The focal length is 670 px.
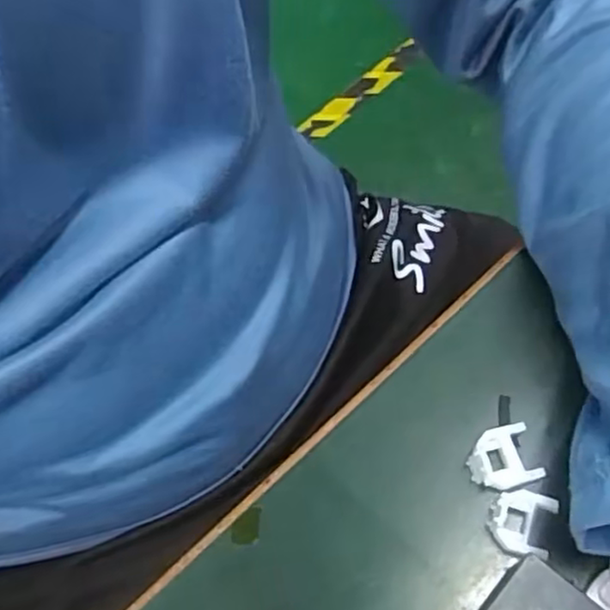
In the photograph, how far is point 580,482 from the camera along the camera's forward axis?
18.4cm

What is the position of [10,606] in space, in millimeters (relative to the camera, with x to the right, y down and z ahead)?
(-165, 175, 385)

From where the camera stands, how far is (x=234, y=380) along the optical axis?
35.4 centimetres

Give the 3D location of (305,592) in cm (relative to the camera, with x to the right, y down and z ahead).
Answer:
(0.1, 16.1, 35.8)

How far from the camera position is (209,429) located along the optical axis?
354 millimetres

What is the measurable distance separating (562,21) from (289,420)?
0.254 metres

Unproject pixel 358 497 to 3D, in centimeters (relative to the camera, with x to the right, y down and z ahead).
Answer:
(3.0, 10.7, 35.6)

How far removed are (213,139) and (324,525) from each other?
0.672 feet

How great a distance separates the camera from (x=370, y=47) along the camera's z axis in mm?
1457

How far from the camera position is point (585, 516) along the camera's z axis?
0.175 metres

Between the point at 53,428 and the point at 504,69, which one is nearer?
the point at 504,69

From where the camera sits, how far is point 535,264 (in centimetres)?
26.6

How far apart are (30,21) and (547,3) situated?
0.176m

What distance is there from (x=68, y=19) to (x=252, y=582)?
0.284m

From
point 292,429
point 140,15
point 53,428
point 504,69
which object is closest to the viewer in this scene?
point 140,15

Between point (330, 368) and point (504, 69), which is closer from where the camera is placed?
point (504, 69)

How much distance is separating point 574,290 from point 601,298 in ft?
0.063

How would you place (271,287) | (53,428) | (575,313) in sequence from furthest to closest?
1. (271,287)
2. (53,428)
3. (575,313)

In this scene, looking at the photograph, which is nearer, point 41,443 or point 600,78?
point 600,78

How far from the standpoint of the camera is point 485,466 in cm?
22.0

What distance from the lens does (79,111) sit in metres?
0.267

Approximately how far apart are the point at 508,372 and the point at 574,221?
0.207 ft

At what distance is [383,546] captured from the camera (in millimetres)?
335
